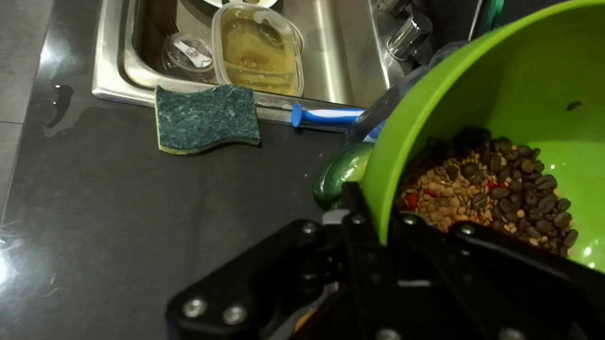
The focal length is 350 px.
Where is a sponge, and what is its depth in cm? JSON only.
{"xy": [206, 118], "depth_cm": 37.4}
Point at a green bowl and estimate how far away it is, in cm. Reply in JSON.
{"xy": [517, 85], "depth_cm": 20.5}
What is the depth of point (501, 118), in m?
0.225
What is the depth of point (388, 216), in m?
0.127
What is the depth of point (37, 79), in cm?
34.0
